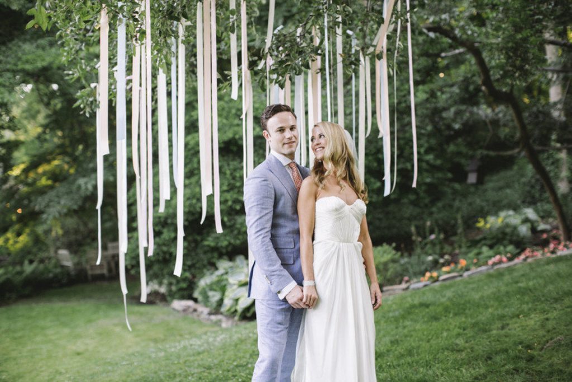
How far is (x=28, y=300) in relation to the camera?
9.77 meters

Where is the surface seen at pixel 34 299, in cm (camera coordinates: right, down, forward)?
(-496, 214, 988)

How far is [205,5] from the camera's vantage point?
258 centimetres

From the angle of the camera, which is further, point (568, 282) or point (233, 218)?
point (233, 218)

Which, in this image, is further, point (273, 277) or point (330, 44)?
point (330, 44)

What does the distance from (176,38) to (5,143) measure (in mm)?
8135

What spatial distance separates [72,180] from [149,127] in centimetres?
788

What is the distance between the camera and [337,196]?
238 cm

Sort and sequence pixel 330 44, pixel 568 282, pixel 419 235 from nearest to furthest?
1. pixel 330 44
2. pixel 568 282
3. pixel 419 235

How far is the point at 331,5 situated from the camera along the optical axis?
9.05 ft

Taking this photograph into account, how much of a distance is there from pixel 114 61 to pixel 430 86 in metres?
6.36

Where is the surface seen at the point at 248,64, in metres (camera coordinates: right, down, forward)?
(-0.24, -0.81, 3.20)

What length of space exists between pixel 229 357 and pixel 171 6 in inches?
120

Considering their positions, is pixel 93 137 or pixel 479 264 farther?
pixel 93 137

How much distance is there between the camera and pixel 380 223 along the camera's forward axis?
9648mm

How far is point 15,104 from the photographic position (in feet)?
26.6

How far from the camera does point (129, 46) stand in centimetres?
330

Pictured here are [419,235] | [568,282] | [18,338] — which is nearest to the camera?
[568,282]

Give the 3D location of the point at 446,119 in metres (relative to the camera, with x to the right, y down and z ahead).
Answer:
(2.94, -1.31, 9.18)

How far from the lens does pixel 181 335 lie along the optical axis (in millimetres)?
6520

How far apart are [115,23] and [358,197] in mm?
1473

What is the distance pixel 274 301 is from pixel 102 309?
730cm

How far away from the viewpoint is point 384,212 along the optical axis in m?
9.73
